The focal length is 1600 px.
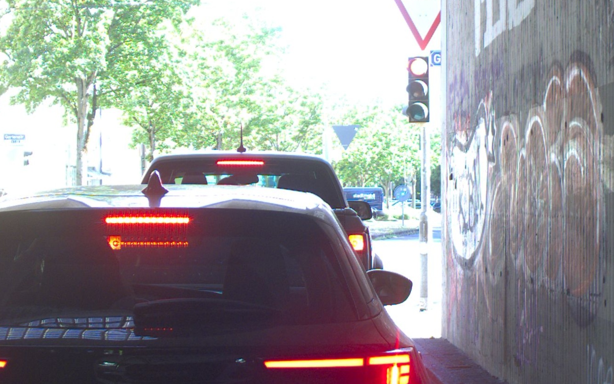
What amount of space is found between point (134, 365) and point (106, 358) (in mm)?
89

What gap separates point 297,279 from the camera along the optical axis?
4.68 meters

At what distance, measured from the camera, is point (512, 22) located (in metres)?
12.2

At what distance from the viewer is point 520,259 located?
11.8 metres

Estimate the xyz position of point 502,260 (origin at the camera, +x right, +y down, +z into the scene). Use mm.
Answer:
(1561, 540, 12755)

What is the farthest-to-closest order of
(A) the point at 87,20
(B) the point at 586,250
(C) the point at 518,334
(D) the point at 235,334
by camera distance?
1. (A) the point at 87,20
2. (C) the point at 518,334
3. (B) the point at 586,250
4. (D) the point at 235,334

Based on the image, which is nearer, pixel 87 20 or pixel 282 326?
pixel 282 326

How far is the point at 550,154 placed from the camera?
35.0ft

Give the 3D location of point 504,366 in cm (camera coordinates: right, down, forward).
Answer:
(156, 137, 1264)

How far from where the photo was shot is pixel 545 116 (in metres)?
10.8

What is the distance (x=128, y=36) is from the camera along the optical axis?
188 feet

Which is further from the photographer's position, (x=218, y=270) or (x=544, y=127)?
(x=544, y=127)

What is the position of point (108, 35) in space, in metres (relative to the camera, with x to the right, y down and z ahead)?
(-6.78, -5.31, 54.61)

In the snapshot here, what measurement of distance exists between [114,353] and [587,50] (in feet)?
18.5

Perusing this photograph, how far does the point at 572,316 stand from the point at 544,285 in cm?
98

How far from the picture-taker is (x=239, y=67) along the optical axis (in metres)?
65.8

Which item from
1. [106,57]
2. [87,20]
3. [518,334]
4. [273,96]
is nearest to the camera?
[518,334]

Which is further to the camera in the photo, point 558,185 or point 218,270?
point 558,185

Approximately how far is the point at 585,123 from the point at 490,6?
4269 mm

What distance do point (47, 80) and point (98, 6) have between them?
599cm

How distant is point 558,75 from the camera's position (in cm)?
1028

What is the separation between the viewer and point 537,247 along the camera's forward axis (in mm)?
11045

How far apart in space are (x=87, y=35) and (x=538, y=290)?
159ft
